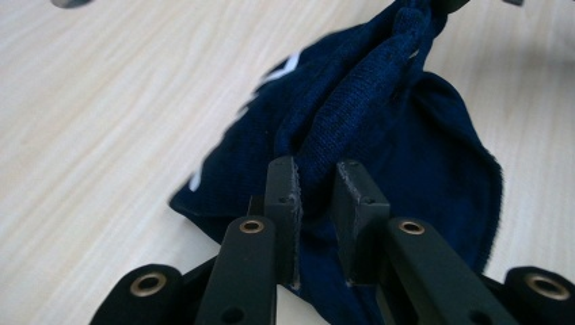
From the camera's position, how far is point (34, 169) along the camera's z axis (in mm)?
226

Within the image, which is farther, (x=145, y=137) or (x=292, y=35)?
(x=292, y=35)

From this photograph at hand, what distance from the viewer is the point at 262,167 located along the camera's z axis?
6.35 inches

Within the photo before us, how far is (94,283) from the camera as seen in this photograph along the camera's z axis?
0.193m

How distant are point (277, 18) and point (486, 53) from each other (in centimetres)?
21.4

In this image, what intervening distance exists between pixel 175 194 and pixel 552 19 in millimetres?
419

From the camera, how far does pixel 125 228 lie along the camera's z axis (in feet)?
0.685

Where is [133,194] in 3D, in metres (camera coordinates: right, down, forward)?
(-0.115, 0.024, 0.220)

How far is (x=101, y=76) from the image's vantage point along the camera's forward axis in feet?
0.878

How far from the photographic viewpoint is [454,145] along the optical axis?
23.1cm

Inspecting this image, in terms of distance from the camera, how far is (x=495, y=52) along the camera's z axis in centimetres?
29.4

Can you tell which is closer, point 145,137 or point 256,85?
point 145,137

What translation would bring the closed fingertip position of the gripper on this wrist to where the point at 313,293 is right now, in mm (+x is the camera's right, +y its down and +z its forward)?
(6, 69, 57)

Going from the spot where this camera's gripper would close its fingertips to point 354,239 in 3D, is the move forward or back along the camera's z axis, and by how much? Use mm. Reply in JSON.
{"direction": "back", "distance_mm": 36}

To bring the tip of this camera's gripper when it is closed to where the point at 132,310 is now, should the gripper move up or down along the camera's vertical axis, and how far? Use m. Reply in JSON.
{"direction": "down", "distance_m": 0.018}

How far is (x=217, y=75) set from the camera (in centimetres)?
27.1

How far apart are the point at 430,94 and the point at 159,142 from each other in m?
0.230

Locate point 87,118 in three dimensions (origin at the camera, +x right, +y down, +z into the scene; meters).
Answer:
(-0.170, -0.038, 0.248)

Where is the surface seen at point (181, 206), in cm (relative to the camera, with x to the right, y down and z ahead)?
(-7.3, 3.0, 20.1)

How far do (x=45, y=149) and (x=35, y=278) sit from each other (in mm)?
100

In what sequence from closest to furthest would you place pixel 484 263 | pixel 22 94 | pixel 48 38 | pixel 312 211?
pixel 312 211 < pixel 484 263 < pixel 22 94 < pixel 48 38

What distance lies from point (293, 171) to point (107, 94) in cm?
23.9

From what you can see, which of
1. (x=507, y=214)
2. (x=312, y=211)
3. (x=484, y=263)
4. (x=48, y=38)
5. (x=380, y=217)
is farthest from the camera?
(x=48, y=38)

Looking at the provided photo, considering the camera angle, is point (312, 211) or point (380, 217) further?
point (312, 211)

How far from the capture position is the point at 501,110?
0.263 meters

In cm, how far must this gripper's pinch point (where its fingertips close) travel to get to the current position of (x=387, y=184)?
12.6

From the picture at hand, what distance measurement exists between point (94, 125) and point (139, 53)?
3.31 inches
